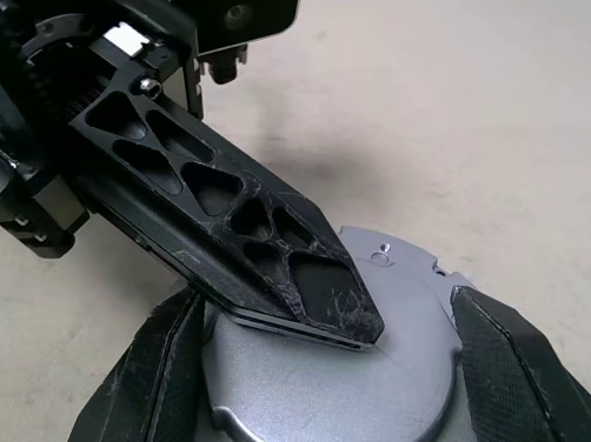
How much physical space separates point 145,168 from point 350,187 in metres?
0.103

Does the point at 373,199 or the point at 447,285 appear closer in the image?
the point at 447,285

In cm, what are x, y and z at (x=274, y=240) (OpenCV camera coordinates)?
(-0.4, 0.4, 8.7)

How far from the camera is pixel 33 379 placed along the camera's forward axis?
0.125 m

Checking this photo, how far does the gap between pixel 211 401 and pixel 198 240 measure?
3.0 cm

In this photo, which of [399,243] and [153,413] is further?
[399,243]

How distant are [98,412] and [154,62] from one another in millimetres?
67

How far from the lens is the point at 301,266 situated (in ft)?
0.292

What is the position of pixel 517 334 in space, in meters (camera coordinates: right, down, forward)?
(0.038, 0.020, 0.080)

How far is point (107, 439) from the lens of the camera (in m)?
0.062

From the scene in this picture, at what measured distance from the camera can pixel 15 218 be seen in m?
0.083

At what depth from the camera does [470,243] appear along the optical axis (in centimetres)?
15.8

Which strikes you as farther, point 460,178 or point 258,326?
point 460,178

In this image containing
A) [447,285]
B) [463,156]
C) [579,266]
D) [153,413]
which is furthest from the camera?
[463,156]

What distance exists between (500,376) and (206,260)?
55 millimetres

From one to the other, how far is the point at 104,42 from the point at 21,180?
0.111 ft

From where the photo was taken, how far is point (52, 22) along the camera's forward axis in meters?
0.091

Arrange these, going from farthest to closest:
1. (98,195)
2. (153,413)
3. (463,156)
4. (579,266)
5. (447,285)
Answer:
(463,156) → (579,266) → (447,285) → (98,195) → (153,413)

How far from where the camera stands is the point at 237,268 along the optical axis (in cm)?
8.5

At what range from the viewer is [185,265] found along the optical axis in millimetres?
84

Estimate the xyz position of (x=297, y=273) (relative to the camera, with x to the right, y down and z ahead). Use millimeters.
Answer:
(0, 10, 88)

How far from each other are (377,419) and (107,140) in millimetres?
71

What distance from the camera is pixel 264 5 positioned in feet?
0.406
